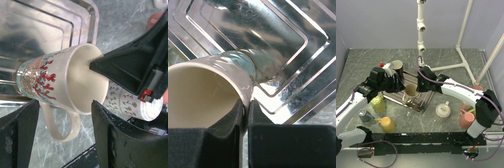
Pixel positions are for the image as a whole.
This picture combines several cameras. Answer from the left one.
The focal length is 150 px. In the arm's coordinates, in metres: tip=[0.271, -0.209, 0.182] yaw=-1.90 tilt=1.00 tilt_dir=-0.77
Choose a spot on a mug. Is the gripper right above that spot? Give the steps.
Mug: pixel (63, 78)
Spot straight below the gripper: (42, 97)
Gap right in the picture ≈ 0.007 m
Gap up in the picture ≈ 0.023 m
Picture right, in the arm's axes = (cos(yaw), sin(yaw)) = (cos(-1.90), sin(-1.90)) = (-0.323, -0.946)
Picture up, in the arm's axes = (-sin(yaw), cos(yaw)) = (0.946, -0.323)
Move = gap right × picture right + gap up × picture up = 0.007 × (-0.323, -0.946) + 0.023 × (0.946, -0.323) = (0.019, -0.014) m
Goal = tip + move = (0.271, -0.209) + (0.019, -0.014) = (0.290, -0.223) m
Distance to move = √(0.019² + (-0.014)²) = 0.024 m
Lined up (within 0.02 m)? 0.024 ≥ 0.02, so no
